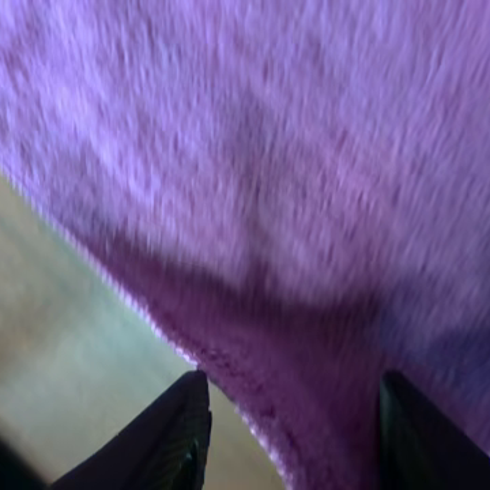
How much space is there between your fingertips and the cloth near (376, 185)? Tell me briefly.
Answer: Approximately 2 in.
